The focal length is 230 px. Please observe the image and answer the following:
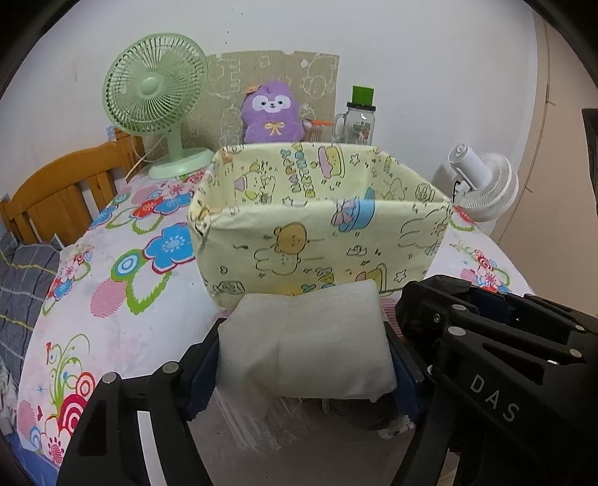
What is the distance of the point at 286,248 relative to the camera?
141 mm

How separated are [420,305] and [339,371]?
6.1 cm

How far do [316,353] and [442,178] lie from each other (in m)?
0.958

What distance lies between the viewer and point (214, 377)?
0.264 ft

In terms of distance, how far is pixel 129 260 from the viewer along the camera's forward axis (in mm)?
228

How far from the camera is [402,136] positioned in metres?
0.629

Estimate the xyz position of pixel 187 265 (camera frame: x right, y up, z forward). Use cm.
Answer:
(-12.4, -0.4, 22.7)

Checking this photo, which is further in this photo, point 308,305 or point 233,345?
point 308,305

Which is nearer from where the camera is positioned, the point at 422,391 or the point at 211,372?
the point at 422,391

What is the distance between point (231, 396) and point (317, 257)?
101 millimetres

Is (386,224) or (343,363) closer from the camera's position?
(343,363)

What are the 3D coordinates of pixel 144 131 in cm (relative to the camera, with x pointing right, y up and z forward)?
(-30.5, 25.2, 31.5)

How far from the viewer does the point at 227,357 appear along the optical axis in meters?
0.085

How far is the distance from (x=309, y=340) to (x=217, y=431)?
4.13 inches

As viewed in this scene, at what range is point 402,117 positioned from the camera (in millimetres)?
581

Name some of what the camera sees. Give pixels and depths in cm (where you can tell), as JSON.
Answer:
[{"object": "green lid", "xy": [363, 96], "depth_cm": 41.9}, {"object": "wooden headboard", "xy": [56, 194]}, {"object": "purple plush toy", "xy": [273, 116], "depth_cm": 43.9}, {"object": "folded white foam sheet", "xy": [299, 337], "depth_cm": 9.0}, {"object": "green desk fan", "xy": [157, 94], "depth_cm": 26.2}, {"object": "yellow cartoon-print fabric box", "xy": [321, 232], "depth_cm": 13.8}]

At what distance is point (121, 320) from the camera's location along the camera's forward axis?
167 millimetres

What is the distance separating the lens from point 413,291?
12.0cm
